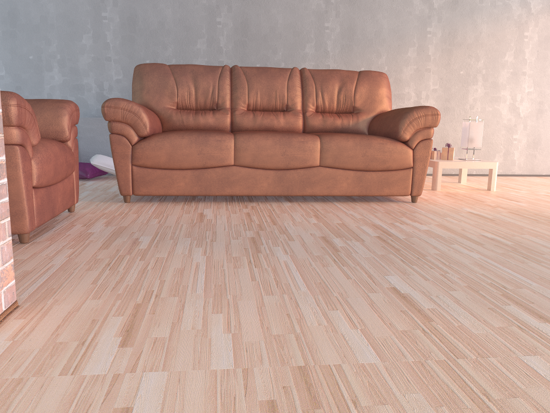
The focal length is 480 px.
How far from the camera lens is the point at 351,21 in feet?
15.4

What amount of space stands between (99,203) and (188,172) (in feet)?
1.93

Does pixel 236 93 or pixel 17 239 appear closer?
pixel 17 239

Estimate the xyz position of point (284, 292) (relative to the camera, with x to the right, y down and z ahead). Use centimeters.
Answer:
(3, 27, 150)

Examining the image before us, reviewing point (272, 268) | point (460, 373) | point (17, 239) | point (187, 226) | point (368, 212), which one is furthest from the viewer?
point (368, 212)

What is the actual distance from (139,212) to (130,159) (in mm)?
424

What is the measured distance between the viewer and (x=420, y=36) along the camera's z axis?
15.7 ft

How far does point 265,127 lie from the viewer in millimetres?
3604

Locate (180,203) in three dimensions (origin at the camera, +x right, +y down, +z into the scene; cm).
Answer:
(-61, -2, 306)

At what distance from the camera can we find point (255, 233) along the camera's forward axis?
229cm

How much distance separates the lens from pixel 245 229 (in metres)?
2.35

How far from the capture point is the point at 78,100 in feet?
14.8

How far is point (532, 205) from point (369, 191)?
1.14m

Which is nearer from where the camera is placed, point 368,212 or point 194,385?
point 194,385

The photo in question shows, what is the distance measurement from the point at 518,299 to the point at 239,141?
1969mm

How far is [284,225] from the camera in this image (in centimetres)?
248

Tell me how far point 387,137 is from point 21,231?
89.5 inches

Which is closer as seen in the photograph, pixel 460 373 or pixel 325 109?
pixel 460 373

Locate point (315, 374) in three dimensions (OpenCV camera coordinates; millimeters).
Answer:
(86, 356, 1015)

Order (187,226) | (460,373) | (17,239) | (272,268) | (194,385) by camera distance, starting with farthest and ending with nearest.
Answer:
(187,226) > (17,239) > (272,268) > (460,373) > (194,385)

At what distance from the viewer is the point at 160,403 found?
0.90 metres

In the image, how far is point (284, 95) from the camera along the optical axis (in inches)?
146

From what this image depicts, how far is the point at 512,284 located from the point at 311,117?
233 centimetres
